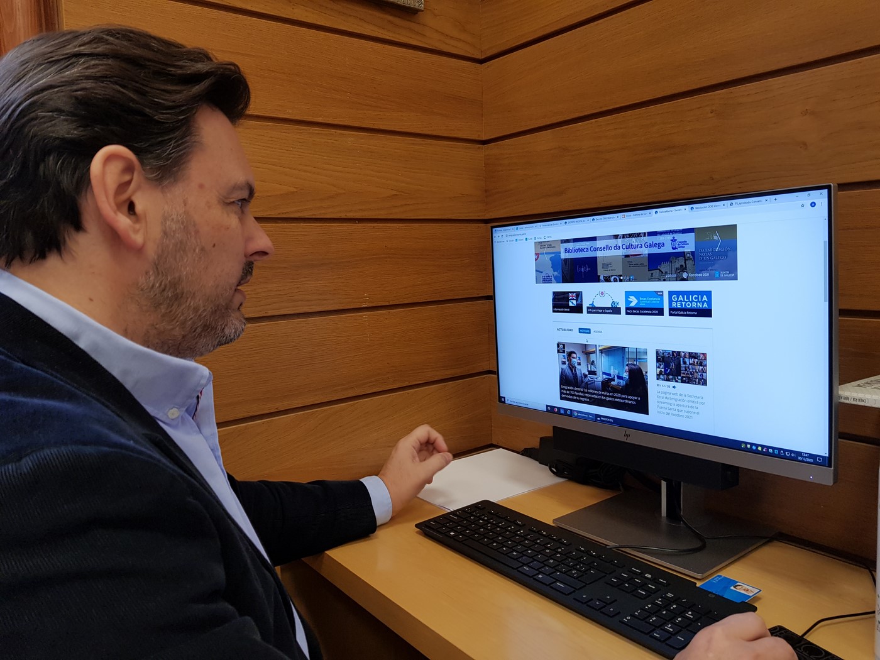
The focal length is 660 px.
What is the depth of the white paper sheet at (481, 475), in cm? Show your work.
Edge pixels: (418, 497), (539, 464)
Real size ≈ 23.5 cm
Apparent size = √((539 − 418)² + (497 − 464)²) = 125 px
Depth = focal length × real size / apparent size = 660 × 23.5 / 125 = 124.1 cm
